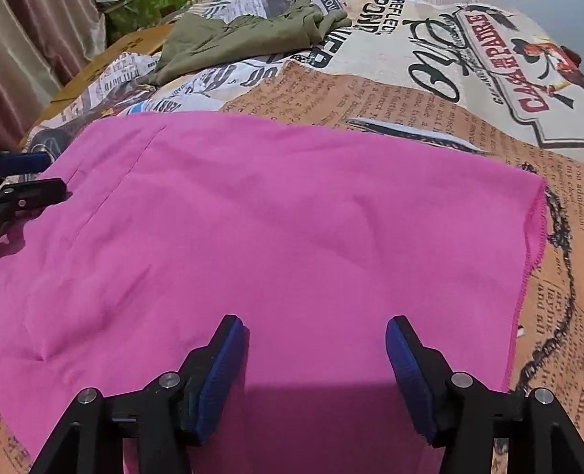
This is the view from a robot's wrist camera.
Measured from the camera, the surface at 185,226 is 14cm away.
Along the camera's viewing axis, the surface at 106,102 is 36cm out.
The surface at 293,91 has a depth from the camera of 26cm.
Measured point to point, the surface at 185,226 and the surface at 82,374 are 9cm apart.
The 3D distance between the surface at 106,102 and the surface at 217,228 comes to 40cm.
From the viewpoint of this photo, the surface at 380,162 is 16cm away.
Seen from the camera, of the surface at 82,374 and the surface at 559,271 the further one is the surface at 559,271.
